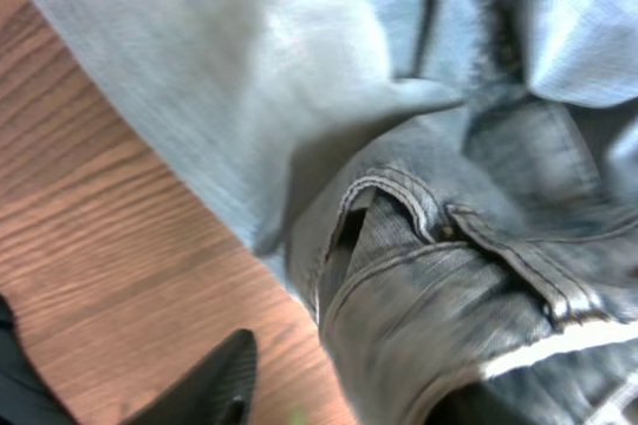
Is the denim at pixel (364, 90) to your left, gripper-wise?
No
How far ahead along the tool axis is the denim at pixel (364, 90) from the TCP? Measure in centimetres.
11.8
